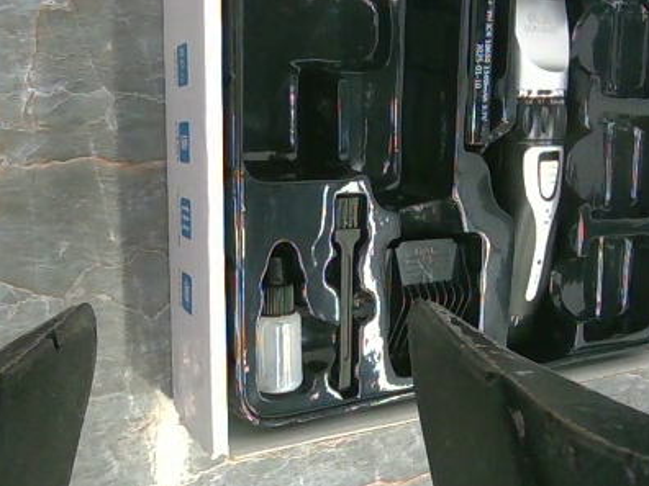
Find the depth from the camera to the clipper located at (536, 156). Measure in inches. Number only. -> 12.1
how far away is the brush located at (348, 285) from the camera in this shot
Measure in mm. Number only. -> 265
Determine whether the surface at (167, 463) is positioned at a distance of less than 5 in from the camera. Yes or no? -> No
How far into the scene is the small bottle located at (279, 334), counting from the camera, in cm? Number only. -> 25.1
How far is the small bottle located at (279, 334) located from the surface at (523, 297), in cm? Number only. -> 13.7
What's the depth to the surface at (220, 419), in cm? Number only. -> 23.4
